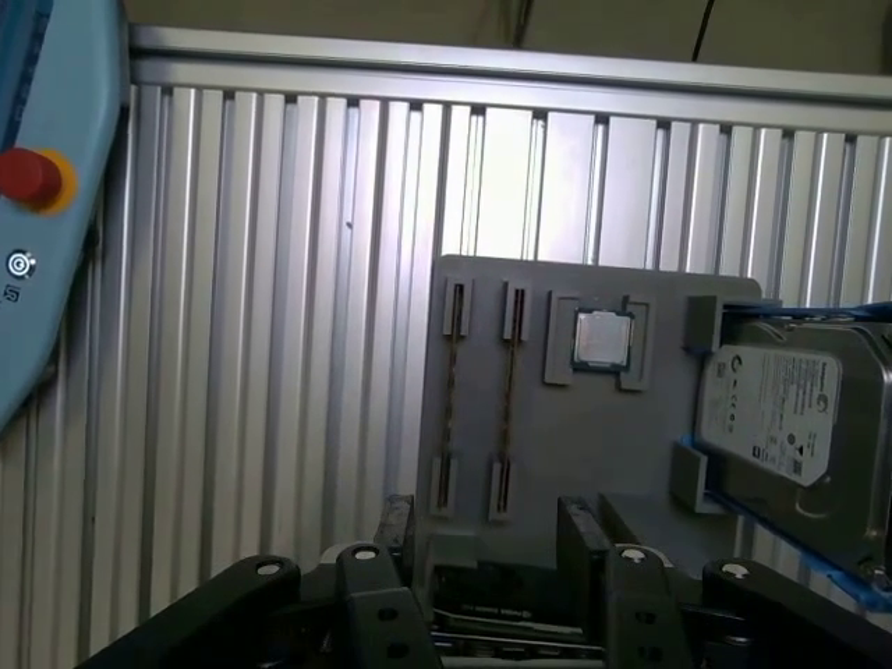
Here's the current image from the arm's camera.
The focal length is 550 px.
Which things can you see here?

computer parts, a grey holder, a gripper, a ribbed metal table and a light blue control panel

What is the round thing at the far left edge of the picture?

It is a red push button with a yellow base.

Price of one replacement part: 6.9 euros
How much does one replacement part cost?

One replacement part costs 6.9 euros.

How wide is the small square processor chip at pixel (602, 339) where the fingers would close on it, in inches?

1.3 in wide.

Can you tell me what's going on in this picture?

A robot gripper is positioned over a ribbed metal surface where several computer parts sit in a grey holder.

How far away from the viewer does the grey holder at pixel (655, 462) sit, in inches?

13.6 in or so.

Tell me the distance between the camera and the thin dark strip at pixel (450, 404). I need it in inches.

It's roughly 13.6 in from the lens.

